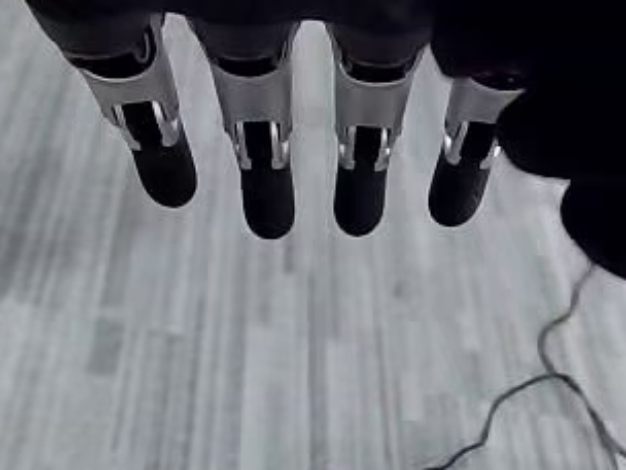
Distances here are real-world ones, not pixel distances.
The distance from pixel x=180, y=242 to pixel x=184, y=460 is 27 cm.
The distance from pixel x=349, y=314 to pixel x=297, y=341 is 8 cm.
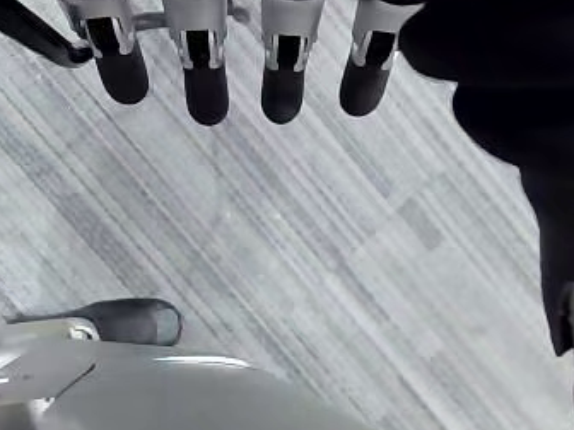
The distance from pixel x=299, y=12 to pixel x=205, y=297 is 47 cm.
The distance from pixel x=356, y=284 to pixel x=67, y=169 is 34 cm.
